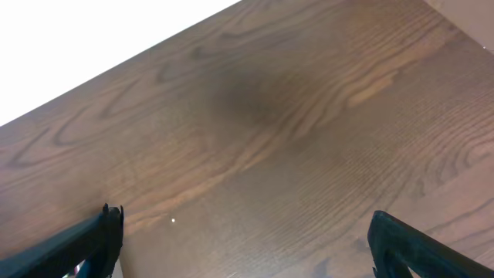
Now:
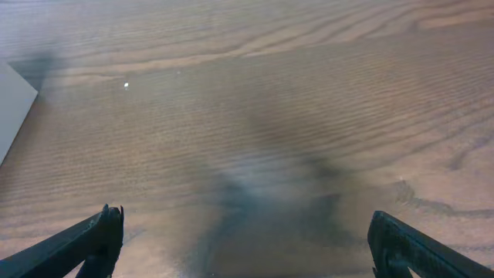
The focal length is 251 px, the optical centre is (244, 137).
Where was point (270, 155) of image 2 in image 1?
[284, 245]
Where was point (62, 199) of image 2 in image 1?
out of view
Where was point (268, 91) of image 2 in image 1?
[267, 197]
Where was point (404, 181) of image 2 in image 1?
[359, 239]
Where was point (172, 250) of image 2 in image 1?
out of view
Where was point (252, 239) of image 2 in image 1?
out of view
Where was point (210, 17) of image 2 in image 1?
[202, 136]
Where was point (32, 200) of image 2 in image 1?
out of view
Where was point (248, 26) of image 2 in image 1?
[233, 139]
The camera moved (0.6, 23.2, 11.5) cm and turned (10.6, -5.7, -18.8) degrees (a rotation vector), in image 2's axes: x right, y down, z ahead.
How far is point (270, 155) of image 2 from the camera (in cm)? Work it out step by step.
Match in image 1: (284, 245)
Lens distortion: small
With the camera's turn undone = (284, 245) rotated by (-10.6, 5.7, 18.8) degrees = (265, 320)
Disparity in y = 320 - 155 = 165 px
Pixels from centre = 320 - 137 = 183 px
Depth = (focal length × move down - pixels from centre × move ahead) / disparity = (251 × 23.2 - 183 × 11.5) / 165 = (5823.2 - 2104.5) / 165 = 3718.7 / 165 = 22.5 cm
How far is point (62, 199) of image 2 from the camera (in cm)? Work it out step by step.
Match in image 1: out of view, so can't triangulate
Depth by eye ≈ 21.2 cm
